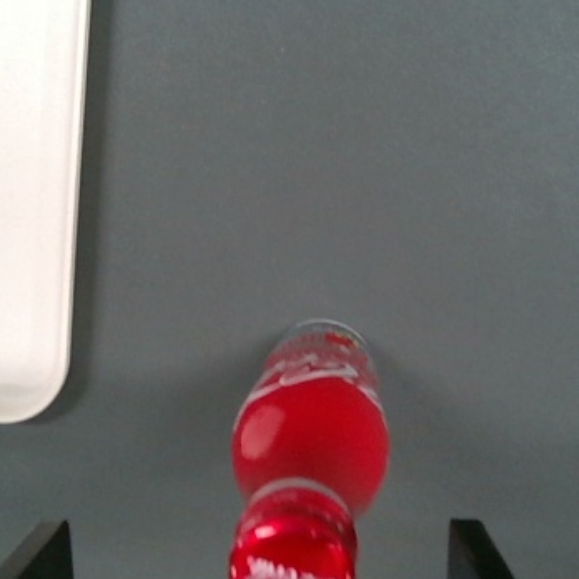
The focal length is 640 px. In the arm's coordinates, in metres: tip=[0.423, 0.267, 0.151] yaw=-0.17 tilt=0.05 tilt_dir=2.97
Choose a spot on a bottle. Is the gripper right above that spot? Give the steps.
Bottle: pixel (310, 445)
Where the gripper would land: (253, 532)
Error right in the picture ≈ 0.013 m
Error up in the picture ≈ 0.009 m
Picture right, in the arm's axes = (cos(yaw), sin(yaw)) = (cos(-0.17), sin(-0.17)) = (0.986, -0.169)
Picture up, in the arm's axes = (-sin(yaw), cos(yaw)) = (0.169, 0.986)
Move = error right * picture right + error up * picture up = 0.013 * (0.986, -0.169) + 0.009 * (0.169, 0.986) = (0.014, 0.007) m
New position = tip + move = (0.423, 0.267) + (0.014, 0.007) = (0.437, 0.274) m
Length of the move = sqrt(0.014^2 + 0.007^2) = 0.016 m
Lined up (within 0.02 m)? 0.016 < 0.02, so yes
